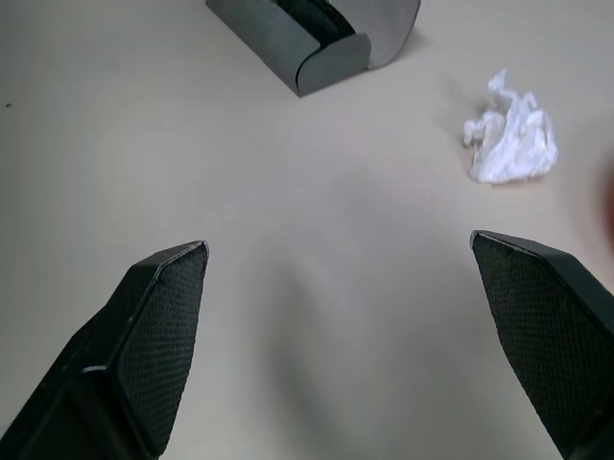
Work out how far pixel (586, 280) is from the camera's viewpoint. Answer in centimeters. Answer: 6.6
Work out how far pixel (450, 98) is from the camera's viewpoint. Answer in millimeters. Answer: 254
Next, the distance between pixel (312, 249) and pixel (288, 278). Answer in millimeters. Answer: 19
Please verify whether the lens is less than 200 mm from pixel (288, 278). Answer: Yes
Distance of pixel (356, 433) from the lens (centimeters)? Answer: 13.1
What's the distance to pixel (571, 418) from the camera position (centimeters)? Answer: 6.3
